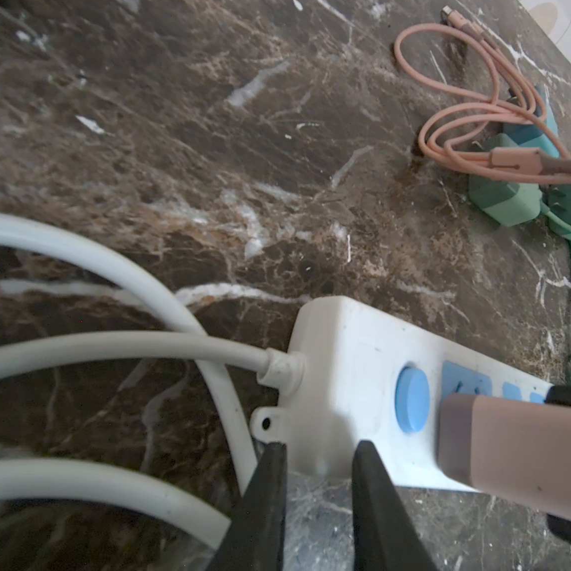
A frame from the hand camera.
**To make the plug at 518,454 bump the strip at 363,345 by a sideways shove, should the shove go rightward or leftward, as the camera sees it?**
leftward

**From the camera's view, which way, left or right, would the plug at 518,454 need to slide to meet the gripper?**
left

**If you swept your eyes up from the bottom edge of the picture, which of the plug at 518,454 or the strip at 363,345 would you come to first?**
the plug

